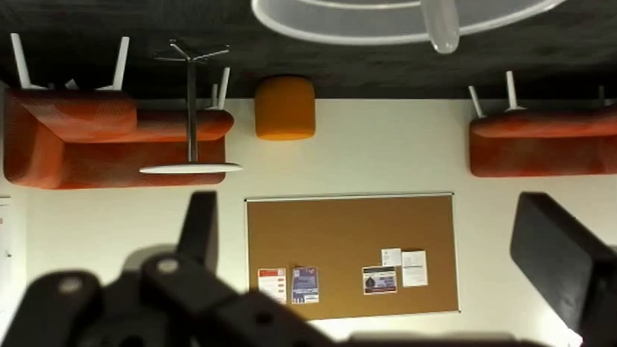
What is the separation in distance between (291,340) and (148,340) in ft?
0.134

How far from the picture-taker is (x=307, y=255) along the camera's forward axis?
4563 millimetres

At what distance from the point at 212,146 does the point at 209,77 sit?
0.590 metres

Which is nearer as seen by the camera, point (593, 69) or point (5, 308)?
point (5, 308)

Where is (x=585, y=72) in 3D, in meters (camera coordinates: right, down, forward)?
(2.149, -0.793, 4.476)

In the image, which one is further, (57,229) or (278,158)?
(278,158)

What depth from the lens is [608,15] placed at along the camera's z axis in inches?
120.38

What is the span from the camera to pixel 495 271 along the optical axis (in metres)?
4.907

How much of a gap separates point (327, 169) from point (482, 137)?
1.341 m

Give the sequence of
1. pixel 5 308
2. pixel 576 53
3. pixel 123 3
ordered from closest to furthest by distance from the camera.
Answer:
pixel 123 3, pixel 5 308, pixel 576 53

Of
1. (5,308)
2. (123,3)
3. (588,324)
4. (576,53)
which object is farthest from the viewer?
(576,53)

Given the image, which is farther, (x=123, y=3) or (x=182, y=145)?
(x=182, y=145)

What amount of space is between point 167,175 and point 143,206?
41.8cm

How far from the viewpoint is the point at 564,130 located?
4.639 metres

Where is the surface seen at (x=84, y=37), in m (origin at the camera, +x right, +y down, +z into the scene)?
(-1.223, -0.742, 2.880)

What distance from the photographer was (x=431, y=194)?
4.839m

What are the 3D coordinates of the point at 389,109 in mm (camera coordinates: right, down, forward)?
(682, -552, 4768)

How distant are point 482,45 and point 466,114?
1.412 metres

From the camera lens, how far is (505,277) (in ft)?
16.163

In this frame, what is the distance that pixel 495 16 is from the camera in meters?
0.185

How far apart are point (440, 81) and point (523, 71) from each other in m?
0.616

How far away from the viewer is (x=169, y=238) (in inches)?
167.36

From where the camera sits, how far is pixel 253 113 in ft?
14.742
